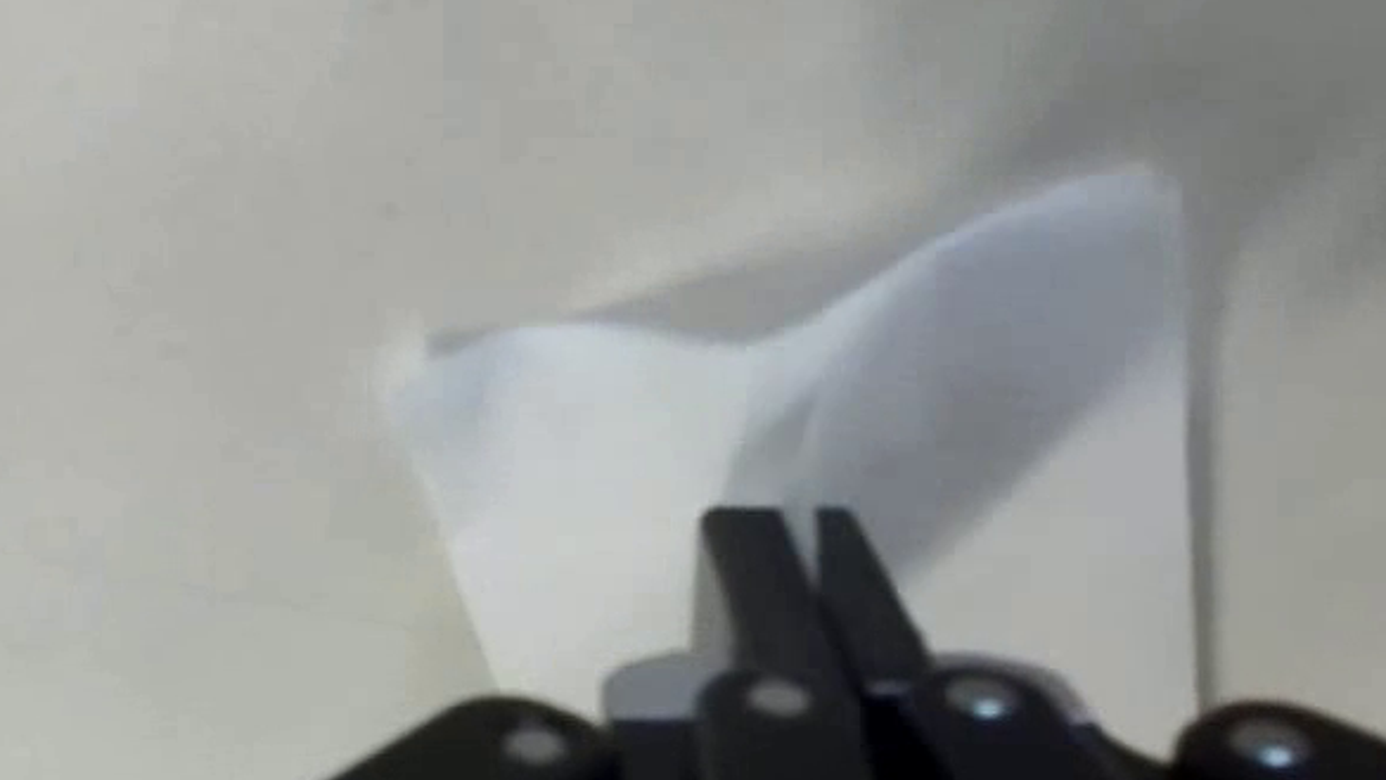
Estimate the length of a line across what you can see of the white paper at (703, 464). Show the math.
Real span ≈ 8.6 cm
Opposite edges: (411, 469), (1191, 457)
Span in pixels = √((1191 - 411)² + (469 - 457)²) = 780 px
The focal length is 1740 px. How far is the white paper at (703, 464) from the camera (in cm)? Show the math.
Depth = focal length × real span / span in pixels = 1740 × 8.6 / 780 = 19.2 cm
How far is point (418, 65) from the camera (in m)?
0.155
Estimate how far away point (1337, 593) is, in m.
0.211
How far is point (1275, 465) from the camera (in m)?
0.195
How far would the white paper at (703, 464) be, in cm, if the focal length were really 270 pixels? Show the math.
Depth = focal length × real span / span in pixels = 270 × 8.6 / 780 = 3.0 cm
